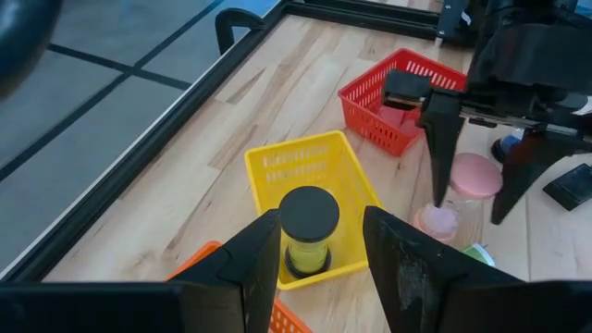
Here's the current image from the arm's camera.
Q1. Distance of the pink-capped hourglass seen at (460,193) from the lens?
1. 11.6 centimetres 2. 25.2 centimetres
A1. 2.

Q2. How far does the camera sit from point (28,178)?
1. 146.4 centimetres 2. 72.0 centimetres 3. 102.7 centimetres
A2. 1.

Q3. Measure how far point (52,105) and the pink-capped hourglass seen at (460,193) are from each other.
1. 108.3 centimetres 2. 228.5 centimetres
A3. 2.

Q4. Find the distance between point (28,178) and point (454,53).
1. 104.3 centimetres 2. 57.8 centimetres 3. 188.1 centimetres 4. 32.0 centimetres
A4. 3.

